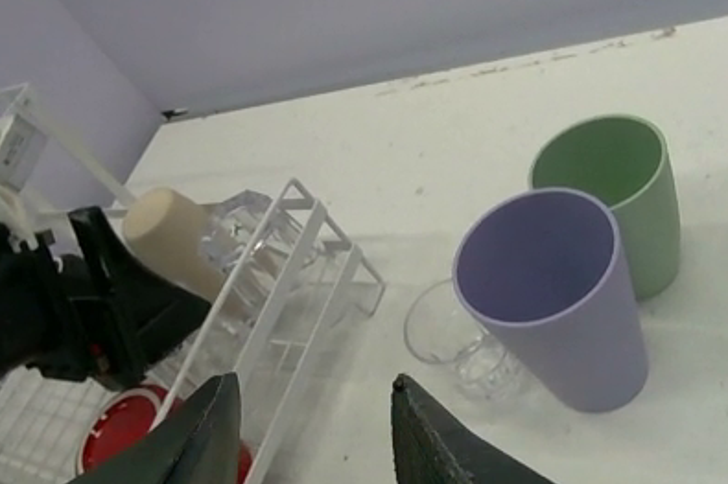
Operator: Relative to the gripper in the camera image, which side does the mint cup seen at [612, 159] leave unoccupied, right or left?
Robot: left
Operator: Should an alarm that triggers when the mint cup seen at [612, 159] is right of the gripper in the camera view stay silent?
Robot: no
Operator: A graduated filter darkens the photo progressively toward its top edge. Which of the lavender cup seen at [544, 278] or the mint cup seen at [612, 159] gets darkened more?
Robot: the mint cup
